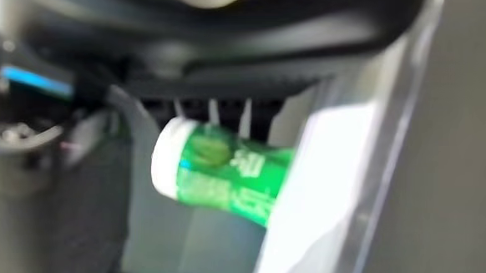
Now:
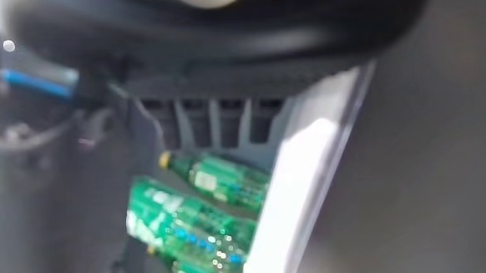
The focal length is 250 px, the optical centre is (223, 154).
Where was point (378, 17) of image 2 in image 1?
on the gripper
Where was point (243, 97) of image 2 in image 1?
on the gripper
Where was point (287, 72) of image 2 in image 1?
on the gripper
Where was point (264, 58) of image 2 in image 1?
on the gripper
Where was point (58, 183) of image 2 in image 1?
on the gripper
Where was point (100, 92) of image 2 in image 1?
on the gripper
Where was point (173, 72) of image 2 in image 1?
on the gripper
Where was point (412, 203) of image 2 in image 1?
out of view
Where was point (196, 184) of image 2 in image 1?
out of view
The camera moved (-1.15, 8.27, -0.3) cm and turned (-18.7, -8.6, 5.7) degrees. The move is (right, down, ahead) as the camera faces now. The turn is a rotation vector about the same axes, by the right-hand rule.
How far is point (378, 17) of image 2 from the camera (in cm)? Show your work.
Same point in image 1: it moves with the camera, so can't triangulate
Depth by eye ≈ 4.8 cm
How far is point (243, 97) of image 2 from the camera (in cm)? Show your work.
Same point in image 1: it moves with the camera, so can't triangulate
Depth by eye ≈ 8.4 cm
